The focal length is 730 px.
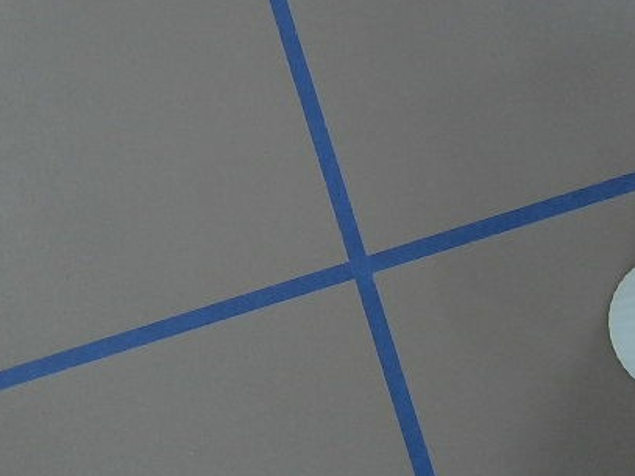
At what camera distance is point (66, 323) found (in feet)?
1.342

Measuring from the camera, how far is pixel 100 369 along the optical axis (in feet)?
1.326

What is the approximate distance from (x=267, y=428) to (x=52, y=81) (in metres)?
0.234

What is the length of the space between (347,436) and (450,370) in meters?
0.064

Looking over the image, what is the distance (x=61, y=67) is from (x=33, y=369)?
0.567 ft

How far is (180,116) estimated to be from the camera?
0.419 m

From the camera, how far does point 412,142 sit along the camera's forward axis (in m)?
0.404

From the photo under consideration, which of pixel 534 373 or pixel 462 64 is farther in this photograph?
pixel 462 64

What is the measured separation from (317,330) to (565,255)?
5.53 inches

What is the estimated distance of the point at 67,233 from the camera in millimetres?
416

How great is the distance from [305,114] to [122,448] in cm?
20.7

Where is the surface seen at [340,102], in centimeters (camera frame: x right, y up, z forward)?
(1.3, 7.8, 41.2)

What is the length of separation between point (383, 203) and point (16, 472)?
244 millimetres

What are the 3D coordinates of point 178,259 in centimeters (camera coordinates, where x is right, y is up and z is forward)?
(-7.7, -1.2, 40.8)

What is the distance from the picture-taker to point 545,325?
1.263 ft

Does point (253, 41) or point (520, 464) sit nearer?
point (520, 464)

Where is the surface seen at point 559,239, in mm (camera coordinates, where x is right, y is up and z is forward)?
(132, -1, 390)

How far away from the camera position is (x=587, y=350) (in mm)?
381

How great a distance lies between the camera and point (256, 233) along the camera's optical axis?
1.332 ft

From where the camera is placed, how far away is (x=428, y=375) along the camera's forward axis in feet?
1.270

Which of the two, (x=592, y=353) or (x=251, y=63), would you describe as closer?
(x=592, y=353)
